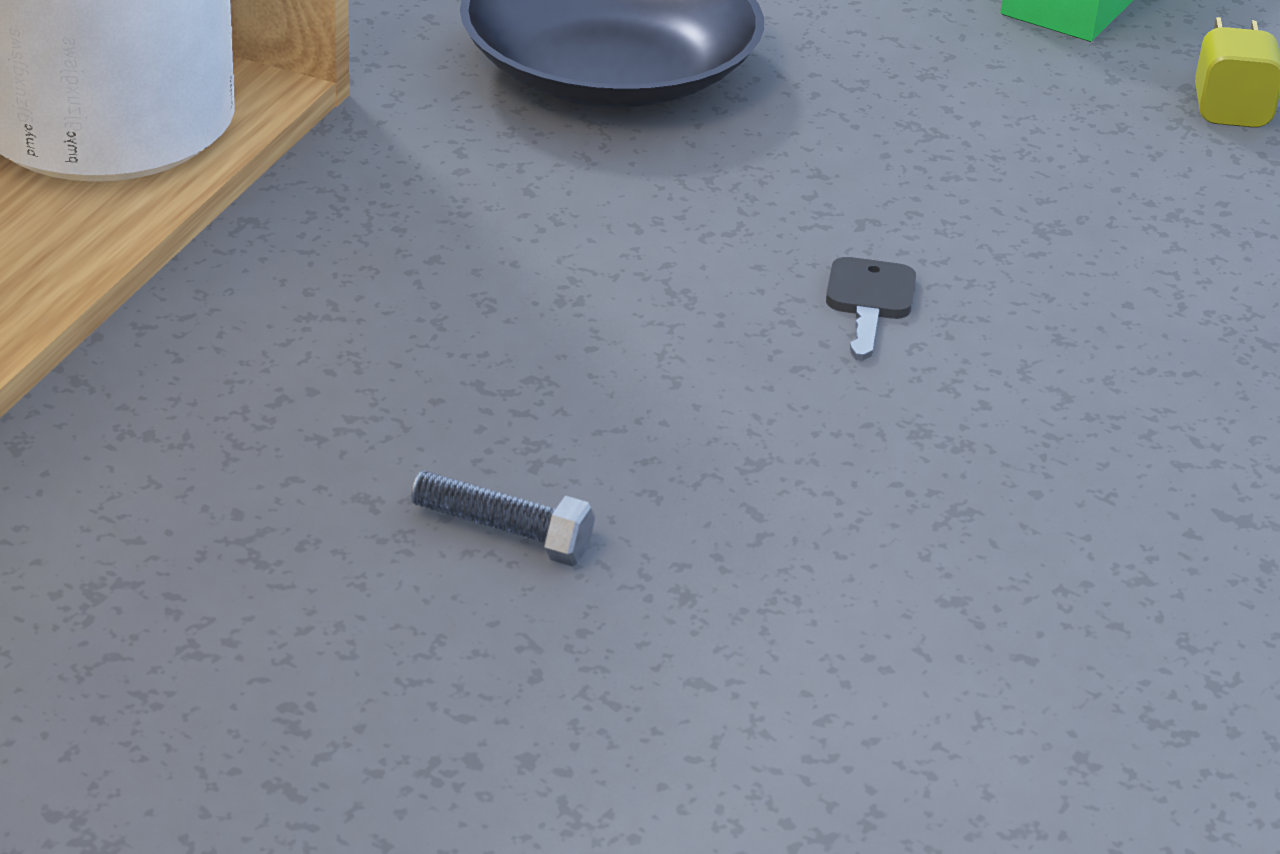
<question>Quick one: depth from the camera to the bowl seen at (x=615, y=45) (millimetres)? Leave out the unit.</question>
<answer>937</answer>
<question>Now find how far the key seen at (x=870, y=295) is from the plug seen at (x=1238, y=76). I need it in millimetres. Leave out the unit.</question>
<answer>182</answer>
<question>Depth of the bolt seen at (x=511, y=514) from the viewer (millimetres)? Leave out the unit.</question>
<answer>708</answer>
